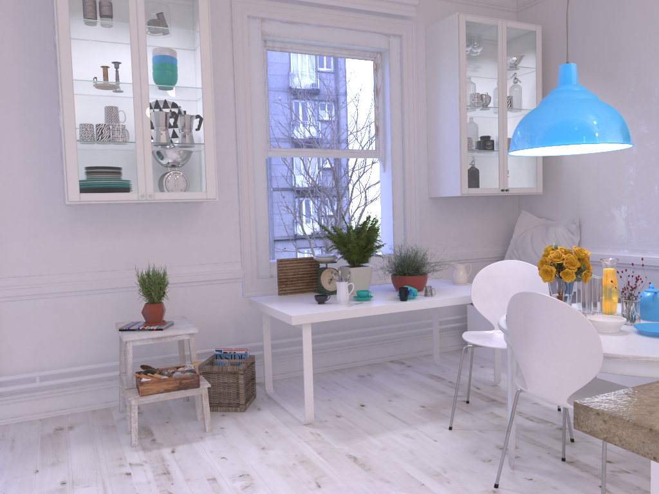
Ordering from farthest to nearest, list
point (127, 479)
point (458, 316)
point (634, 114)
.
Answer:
point (458, 316) → point (634, 114) → point (127, 479)

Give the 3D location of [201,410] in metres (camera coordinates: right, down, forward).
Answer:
(-0.72, 0.92, 3.21)

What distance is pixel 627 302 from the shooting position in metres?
2.43

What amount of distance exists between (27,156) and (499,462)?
118 inches

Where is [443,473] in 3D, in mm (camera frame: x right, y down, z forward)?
(494, 986, 2481)

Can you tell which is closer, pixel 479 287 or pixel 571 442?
pixel 571 442

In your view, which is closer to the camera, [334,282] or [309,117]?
[334,282]

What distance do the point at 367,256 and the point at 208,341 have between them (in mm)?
1199

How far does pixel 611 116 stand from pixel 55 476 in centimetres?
296

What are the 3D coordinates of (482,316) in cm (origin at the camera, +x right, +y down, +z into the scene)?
(116, 53, 432)

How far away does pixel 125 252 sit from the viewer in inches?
140

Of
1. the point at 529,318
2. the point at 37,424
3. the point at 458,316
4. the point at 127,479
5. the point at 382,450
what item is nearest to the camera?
the point at 529,318

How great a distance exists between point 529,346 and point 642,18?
291 centimetres

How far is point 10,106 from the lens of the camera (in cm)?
324

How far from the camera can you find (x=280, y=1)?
12.8 ft

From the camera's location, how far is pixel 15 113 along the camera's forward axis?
10.7 feet

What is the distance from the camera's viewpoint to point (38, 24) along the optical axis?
10.8ft

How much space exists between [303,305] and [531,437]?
1380mm

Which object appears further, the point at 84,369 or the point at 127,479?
the point at 84,369

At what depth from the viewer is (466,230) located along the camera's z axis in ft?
15.4

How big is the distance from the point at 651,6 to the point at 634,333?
2600mm

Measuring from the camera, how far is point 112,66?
3.10 m

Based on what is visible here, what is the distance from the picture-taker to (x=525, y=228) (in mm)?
4690
